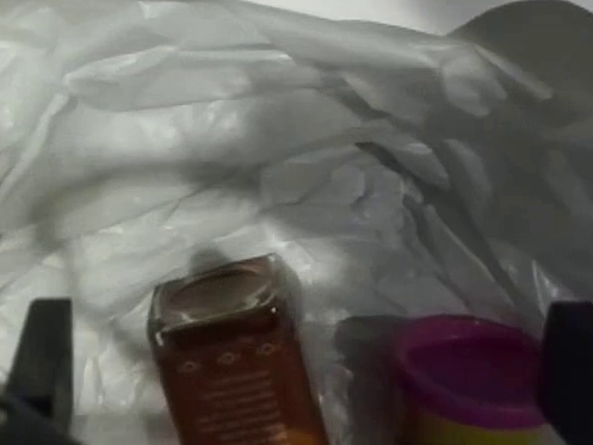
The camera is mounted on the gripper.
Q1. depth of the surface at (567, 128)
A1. 26.3 centimeters

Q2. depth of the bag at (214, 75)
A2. 25.3 centimeters

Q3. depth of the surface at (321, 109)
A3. 26.2 centimeters

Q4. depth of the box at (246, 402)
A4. 25.8 centimeters

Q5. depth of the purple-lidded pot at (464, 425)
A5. 26.2 centimeters

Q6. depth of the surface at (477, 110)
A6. 26.4 centimeters

